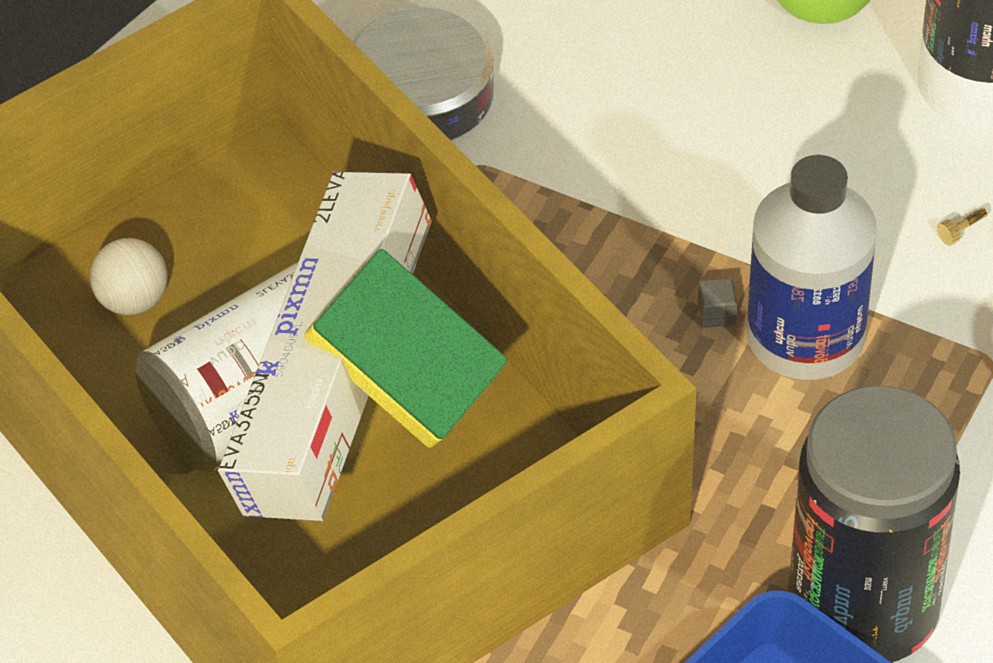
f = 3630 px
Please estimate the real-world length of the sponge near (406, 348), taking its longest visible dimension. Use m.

0.1 metres

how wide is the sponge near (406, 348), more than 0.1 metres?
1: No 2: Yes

1

